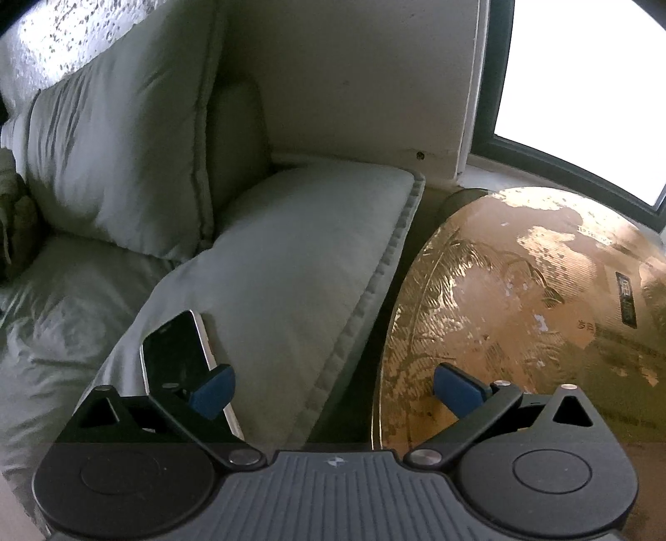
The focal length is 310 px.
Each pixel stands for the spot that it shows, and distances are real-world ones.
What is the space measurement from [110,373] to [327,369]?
0.26 metres

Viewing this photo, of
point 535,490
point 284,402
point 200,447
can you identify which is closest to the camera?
point 535,490

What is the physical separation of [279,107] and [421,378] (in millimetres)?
494

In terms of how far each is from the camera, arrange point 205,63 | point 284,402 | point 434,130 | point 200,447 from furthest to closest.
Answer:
1. point 434,130
2. point 205,63
3. point 284,402
4. point 200,447

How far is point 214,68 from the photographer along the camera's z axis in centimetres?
31.1

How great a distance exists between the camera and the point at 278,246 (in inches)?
13.35

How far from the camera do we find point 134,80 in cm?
28.0

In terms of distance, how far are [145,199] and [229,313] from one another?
0.23m

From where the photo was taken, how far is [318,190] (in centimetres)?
39.6

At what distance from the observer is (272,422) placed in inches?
9.19

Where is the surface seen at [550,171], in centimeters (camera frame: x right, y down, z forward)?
(40.4, -23.0, 45.5)

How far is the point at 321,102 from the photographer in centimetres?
43.3

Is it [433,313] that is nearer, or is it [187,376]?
[433,313]

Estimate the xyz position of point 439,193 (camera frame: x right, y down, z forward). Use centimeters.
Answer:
(15.9, -15.6, 45.3)

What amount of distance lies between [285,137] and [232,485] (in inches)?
21.92

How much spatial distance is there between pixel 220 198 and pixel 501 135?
0.51m

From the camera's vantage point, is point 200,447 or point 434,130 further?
point 434,130

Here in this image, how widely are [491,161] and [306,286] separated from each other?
429 millimetres

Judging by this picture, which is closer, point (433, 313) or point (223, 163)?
point (433, 313)

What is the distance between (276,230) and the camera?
0.36 m

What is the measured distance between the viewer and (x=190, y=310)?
0.28 metres

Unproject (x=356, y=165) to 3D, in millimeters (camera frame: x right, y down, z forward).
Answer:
(26, -188, 432)

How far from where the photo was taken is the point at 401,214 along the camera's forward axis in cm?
36.0
